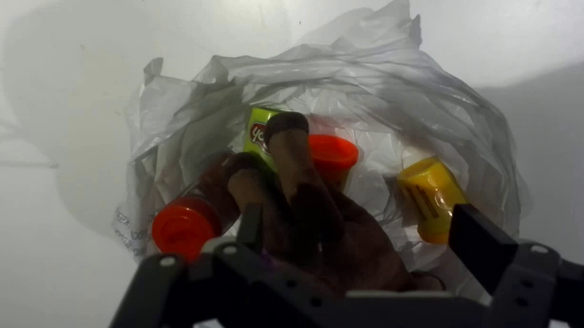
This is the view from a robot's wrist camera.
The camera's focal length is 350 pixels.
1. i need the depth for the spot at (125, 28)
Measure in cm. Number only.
29.9
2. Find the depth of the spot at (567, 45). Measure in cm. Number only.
25.6
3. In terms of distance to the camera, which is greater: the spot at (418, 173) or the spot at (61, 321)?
spot at (61, 321)
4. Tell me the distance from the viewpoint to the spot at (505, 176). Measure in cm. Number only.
22.4
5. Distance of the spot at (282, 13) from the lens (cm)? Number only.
27.7
